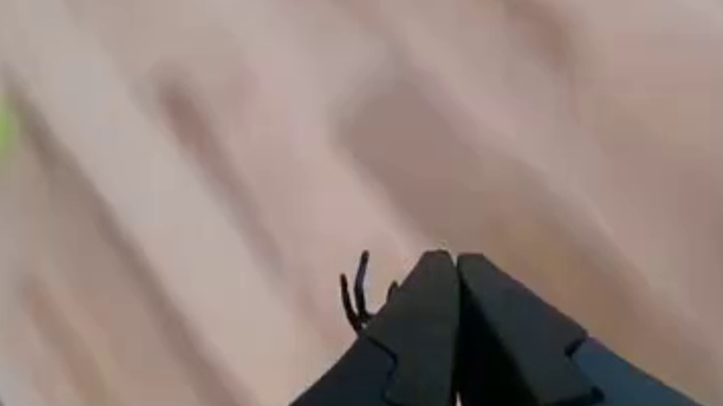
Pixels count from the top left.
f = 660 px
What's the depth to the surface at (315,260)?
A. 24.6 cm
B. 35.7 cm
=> A
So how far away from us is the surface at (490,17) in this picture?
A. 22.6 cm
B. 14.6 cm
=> A
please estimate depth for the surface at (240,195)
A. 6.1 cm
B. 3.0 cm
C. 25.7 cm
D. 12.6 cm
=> C
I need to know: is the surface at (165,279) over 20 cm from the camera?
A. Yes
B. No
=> A
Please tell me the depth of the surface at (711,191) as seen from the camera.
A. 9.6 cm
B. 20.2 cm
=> B
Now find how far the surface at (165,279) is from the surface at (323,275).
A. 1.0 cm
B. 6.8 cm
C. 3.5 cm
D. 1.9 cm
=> B
